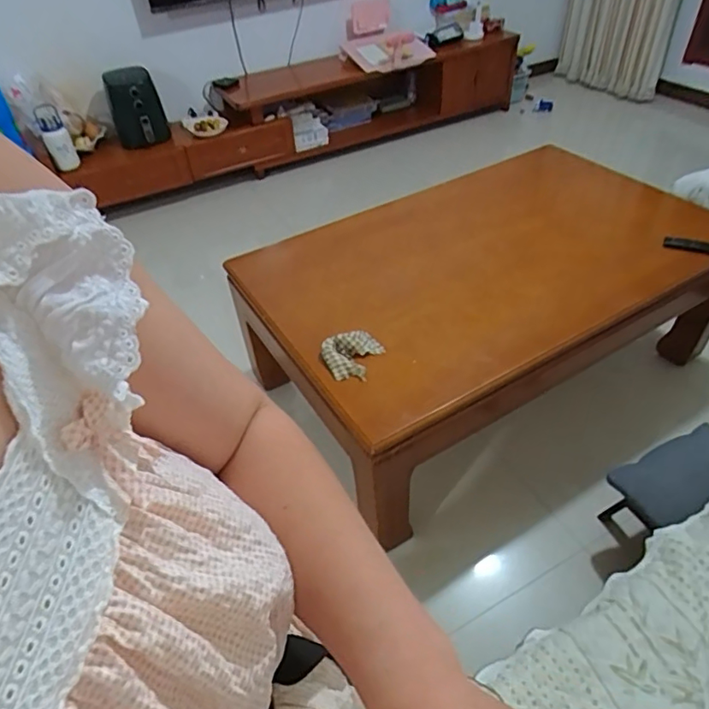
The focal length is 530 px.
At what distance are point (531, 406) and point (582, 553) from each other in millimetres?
626

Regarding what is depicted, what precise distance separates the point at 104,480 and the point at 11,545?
0.041 meters

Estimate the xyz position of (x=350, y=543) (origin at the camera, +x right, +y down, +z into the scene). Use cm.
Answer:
(-0.2, 10.3, 29.0)

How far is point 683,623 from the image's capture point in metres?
0.834

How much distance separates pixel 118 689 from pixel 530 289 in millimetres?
1338

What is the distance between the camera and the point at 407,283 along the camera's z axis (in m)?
1.425

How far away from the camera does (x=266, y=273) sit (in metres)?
1.543

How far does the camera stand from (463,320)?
1297 millimetres

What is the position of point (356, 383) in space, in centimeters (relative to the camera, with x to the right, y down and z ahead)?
(0.4, 6.3, 115.1)

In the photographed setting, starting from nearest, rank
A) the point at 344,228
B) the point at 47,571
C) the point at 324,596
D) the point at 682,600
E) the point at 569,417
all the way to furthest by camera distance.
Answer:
the point at 47,571, the point at 324,596, the point at 682,600, the point at 344,228, the point at 569,417

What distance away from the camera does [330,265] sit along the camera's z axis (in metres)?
1.514

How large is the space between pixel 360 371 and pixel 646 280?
78.9cm

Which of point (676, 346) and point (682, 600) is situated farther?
point (676, 346)

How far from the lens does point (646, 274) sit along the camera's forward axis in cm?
136.6

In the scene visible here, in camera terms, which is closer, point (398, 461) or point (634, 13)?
point (398, 461)

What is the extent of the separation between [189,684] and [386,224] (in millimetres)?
1509

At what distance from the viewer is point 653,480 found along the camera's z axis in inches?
48.29

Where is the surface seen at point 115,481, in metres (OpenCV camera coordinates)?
(-0.095, 0.050, 0.210)

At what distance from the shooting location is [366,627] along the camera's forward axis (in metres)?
0.250

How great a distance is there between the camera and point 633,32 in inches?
87.55

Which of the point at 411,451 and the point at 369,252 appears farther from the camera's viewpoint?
the point at 369,252

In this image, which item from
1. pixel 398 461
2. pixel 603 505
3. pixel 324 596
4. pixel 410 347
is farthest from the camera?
pixel 603 505

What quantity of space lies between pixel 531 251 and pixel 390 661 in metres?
1.394
